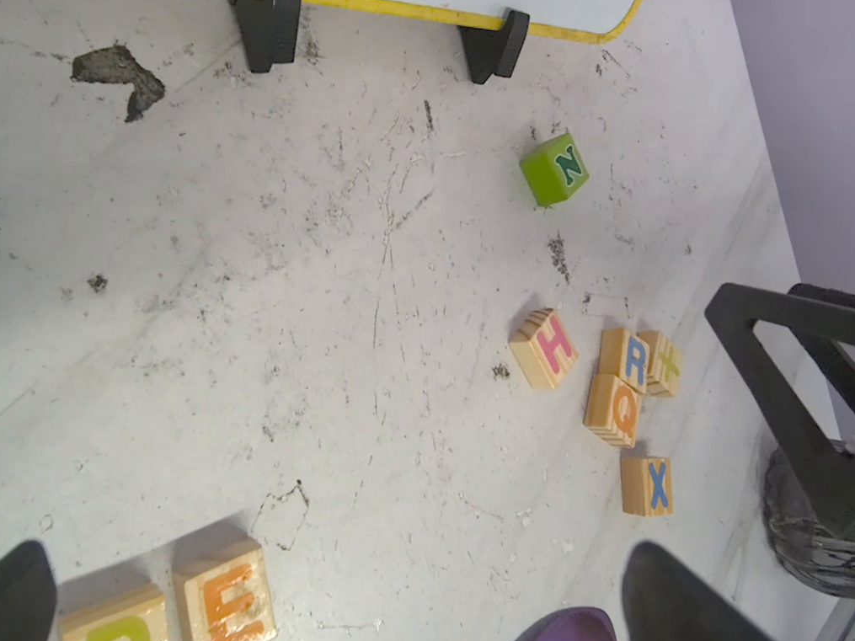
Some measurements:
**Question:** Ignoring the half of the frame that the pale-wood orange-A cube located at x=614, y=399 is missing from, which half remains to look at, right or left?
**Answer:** right

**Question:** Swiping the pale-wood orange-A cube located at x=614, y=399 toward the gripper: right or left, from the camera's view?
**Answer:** left

